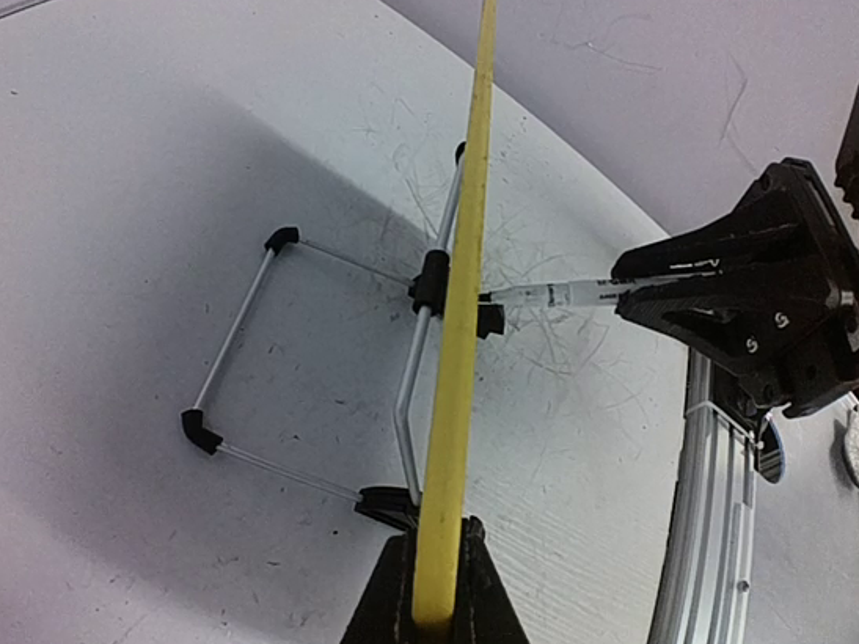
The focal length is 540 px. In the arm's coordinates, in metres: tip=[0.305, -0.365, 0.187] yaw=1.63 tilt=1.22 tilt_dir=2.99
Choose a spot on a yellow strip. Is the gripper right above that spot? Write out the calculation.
Yellow strip: pixel (454, 391)
Spot straight below the gripper: (255, 608)
Offset right in the picture: about -0.012 m (as if seen from straight overhead; perspective puts the point's pixel right of the landing spot)
Offset up in the picture: about 0.020 m
Picture right, in the arm's axes = (cos(yaw), sin(yaw)) = (cos(1.63), sin(1.63)) = (-0.059, 0.998)
Picture up, in the arm's axes = (-sin(yaw), cos(yaw)) = (-0.998, -0.059)
Move = offset right * picture right + offset up * picture up = -0.012 * (-0.059, 0.998) + 0.020 * (-0.998, -0.059) = (-0.019, -0.013) m
Target = tip + move = (0.305, -0.365) + (-0.019, -0.013) = (0.286, -0.378) m
Distance to move = sqrt((-0.019)^2 + (-0.013)^2) = 0.023 m
Lined up (within 0.02 m)? 0.023 >= 0.02, so no
